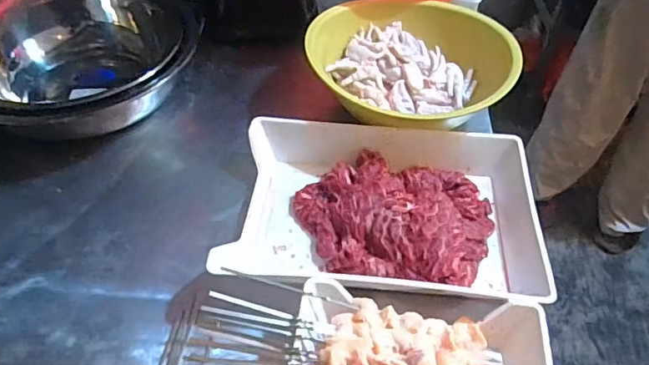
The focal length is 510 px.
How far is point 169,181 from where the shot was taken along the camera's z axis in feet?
2.447

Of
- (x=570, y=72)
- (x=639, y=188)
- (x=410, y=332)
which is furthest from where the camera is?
(x=639, y=188)

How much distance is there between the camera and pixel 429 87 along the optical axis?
802 millimetres

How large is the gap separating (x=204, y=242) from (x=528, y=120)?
1.463 m

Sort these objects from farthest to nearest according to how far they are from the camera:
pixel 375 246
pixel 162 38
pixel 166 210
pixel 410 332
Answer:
pixel 162 38, pixel 166 210, pixel 375 246, pixel 410 332

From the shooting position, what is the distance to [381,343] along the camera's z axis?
0.513 m

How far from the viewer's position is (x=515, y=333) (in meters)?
0.543

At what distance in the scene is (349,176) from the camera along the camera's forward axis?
68.8 cm

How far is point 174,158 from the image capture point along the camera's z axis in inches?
30.76

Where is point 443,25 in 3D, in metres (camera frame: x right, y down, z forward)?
(0.210, -0.276, 0.858)

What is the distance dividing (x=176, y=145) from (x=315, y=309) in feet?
1.243

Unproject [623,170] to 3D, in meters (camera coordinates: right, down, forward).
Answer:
(0.889, -0.034, 1.432)

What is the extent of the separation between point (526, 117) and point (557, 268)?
0.572 metres

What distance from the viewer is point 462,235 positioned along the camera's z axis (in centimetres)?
62.1

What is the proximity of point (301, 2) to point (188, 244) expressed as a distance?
0.513 meters

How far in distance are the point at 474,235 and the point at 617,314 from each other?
1107 millimetres

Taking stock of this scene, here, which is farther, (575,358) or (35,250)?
(575,358)

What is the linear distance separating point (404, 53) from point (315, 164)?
9.44 inches

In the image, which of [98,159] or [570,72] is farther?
[570,72]

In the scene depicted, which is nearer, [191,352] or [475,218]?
[191,352]

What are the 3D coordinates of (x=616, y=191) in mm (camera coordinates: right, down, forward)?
(898, 28, 1485)

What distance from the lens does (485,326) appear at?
1.844ft

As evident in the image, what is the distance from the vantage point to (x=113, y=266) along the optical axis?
646 mm
